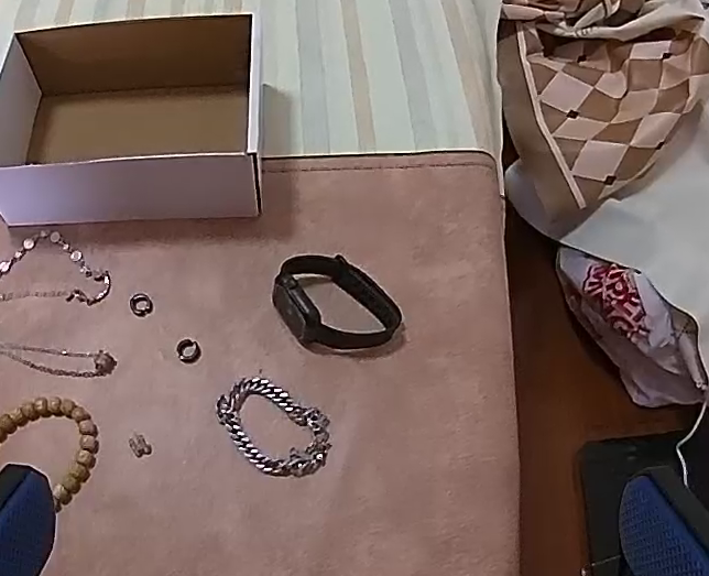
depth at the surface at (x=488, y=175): 18.3 in
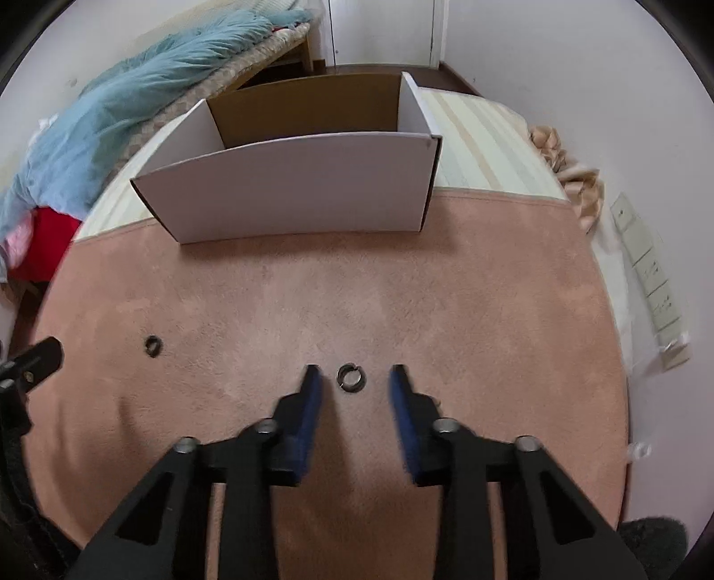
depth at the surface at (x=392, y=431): 4.6 in
